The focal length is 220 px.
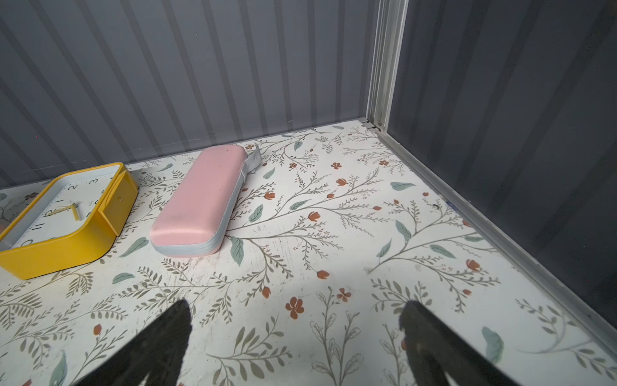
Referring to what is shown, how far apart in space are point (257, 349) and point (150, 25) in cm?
43.2

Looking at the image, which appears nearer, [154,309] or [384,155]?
[154,309]

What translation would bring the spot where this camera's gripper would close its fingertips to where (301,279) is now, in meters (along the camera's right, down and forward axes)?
(0.002, 0.035, 0.123)

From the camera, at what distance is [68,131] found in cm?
38.6

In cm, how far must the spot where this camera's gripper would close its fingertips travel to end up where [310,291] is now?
12.1

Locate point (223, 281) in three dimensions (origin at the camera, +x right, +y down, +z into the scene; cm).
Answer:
(-7.7, 8.9, 22.2)

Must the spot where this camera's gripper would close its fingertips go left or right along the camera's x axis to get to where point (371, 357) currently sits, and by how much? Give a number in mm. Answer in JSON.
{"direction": "right", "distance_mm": 55}

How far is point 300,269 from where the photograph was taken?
0.226 meters

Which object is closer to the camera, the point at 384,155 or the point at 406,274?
the point at 406,274

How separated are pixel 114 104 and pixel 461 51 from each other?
0.549 metres

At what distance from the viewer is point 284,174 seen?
0.354m

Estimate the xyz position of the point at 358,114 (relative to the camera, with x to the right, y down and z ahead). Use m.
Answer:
(0.136, -0.161, 0.498)

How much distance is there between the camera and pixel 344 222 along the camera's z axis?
0.888ft

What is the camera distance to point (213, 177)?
0.284m

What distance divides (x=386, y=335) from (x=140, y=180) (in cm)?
41.4

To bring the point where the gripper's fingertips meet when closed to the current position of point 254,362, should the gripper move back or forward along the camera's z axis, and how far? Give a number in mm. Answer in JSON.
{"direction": "forward", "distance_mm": 75}

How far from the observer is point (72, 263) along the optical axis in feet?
0.794

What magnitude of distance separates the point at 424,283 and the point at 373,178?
6.25 inches

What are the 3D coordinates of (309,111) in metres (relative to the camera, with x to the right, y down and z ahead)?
(0.022, -0.155, 0.467)

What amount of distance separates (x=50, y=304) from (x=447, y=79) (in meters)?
0.542

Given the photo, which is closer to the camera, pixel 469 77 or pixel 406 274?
pixel 406 274

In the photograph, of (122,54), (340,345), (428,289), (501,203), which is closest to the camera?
(340,345)

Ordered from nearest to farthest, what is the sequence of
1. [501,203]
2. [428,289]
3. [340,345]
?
[340,345] < [428,289] < [501,203]

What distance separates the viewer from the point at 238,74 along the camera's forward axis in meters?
0.396

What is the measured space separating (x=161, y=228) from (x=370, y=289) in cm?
22.0

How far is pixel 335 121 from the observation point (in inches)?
19.53

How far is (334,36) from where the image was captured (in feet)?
1.298
